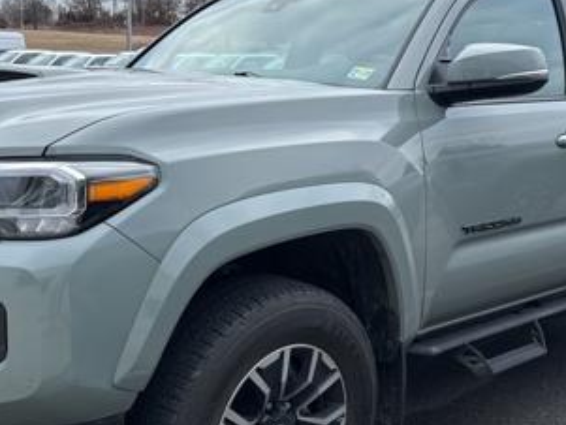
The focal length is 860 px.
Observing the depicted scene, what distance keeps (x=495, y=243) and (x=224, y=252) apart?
1.33 m

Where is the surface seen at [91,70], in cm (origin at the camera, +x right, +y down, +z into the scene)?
(-75, -55, 334)

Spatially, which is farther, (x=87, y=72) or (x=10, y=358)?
(x=87, y=72)

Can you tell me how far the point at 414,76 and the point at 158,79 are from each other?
90cm

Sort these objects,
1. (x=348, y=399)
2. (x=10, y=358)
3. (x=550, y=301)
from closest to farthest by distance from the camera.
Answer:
(x=10, y=358) < (x=348, y=399) < (x=550, y=301)

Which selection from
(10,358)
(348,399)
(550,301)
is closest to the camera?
(10,358)

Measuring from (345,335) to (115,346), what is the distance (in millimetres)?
804

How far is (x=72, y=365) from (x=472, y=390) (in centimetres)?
261

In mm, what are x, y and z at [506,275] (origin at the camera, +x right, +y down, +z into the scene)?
(874, 245, 3343)

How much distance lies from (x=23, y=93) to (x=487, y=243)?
68.8 inches

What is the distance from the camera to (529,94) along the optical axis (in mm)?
3456

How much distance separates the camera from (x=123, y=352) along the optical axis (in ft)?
7.15

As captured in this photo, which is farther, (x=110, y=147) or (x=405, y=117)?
(x=405, y=117)

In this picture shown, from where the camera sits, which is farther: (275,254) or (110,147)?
(275,254)

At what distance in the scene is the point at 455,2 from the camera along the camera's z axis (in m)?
3.27

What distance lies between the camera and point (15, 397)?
2.10 meters

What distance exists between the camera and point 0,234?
84.0 inches

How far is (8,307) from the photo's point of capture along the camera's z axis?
2.06m

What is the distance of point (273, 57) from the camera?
3.40m

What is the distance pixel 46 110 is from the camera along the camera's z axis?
94.3 inches

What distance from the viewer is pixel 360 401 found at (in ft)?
9.20

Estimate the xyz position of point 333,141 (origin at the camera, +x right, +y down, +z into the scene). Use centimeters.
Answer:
(16, -22, 267)

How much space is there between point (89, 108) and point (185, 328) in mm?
678
